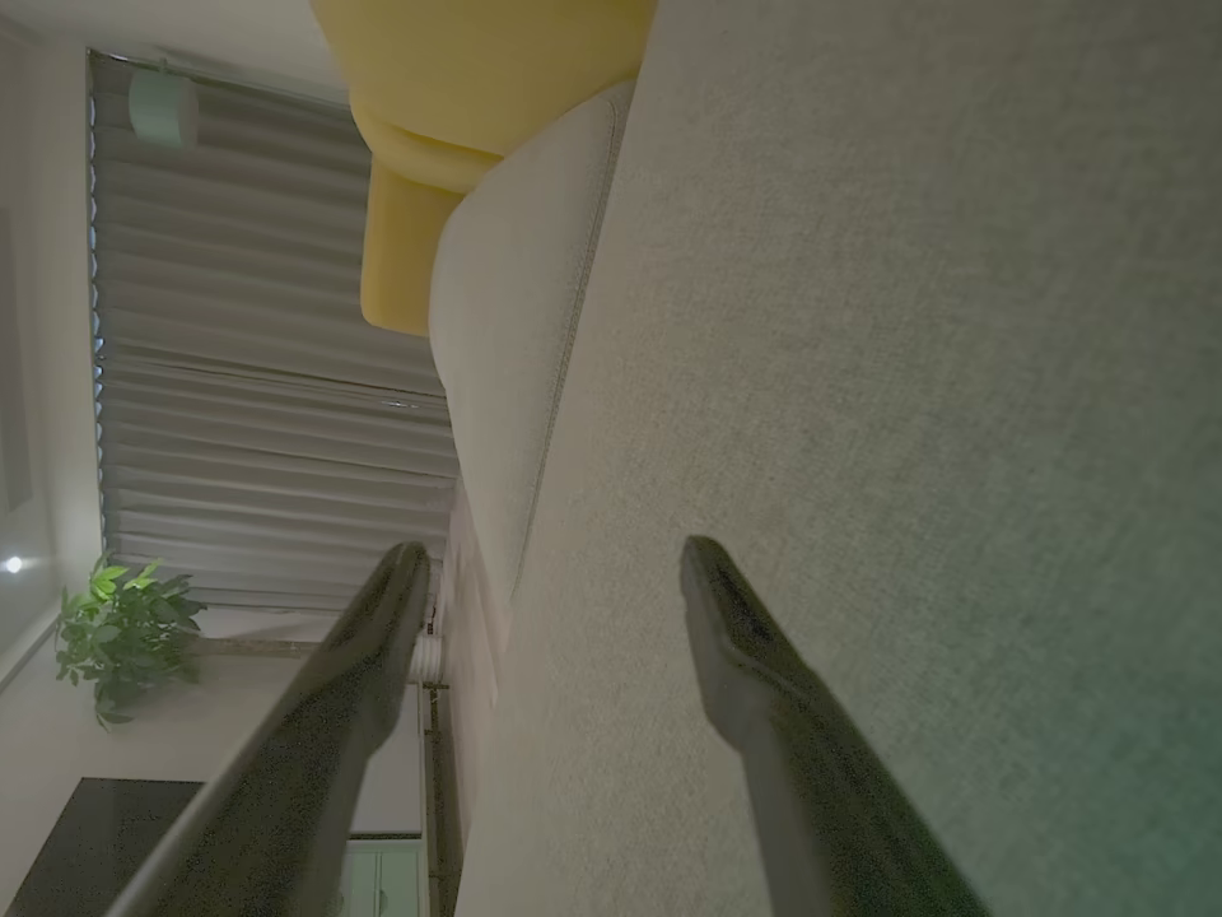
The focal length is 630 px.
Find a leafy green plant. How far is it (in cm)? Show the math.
Pixel: (124, 631)
Edge pixels: (119, 722), (136, 569)
Size in pixels = √((136 − 119)² + (722 − 569)²) = 154 px
Physical size ≈ 77.4 cm
Depth = focal length × physical size ÷ size in pixels = 630 × 77.4 ÷ 154 = 316.6 cm
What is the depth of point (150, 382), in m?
3.502
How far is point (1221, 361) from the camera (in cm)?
8.5
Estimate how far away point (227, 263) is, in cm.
333.8
